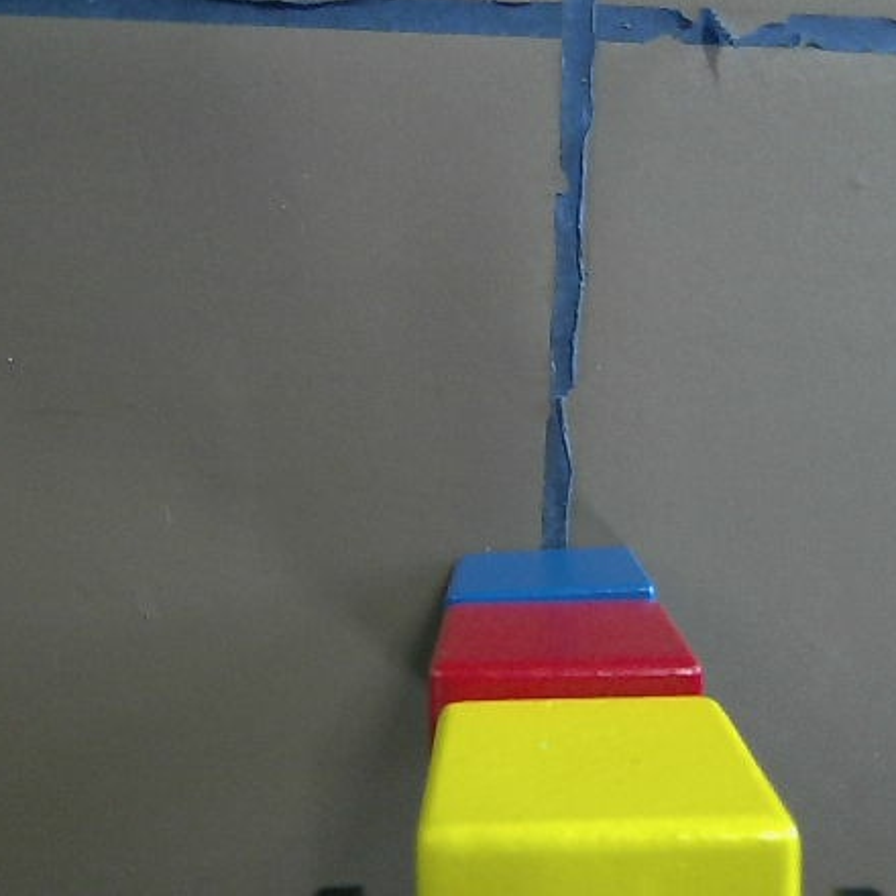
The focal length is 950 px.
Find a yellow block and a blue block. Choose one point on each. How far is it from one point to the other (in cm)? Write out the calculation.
Yellow block: pixel (554, 795), depth ≈ 13.7 cm
Blue block: pixel (536, 575), depth ≈ 24.0 cm
Gap in the image plane ≈ 1.4 cm
Depth gap = 24.0 − 13.7 = 10.3 cm
Distance = √(gap in the image plane² + depth gap²) = √(1.4² + 10.3²) = 10.4 cm
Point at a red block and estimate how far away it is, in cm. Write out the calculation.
Pixel: (518, 650)
Edges: (432, 669), (680, 635)
Span in the image = √((680 − 432)² + (669 − 635)²) = 250 px
Real span ≈ 5.1 cm
Distance from the camera = focal length × real span / span in the image = 950 × 5.1 / 250 = 19.4 cm
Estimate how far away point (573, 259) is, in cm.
26.8
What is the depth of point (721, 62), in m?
0.266
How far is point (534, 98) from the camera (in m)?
0.265
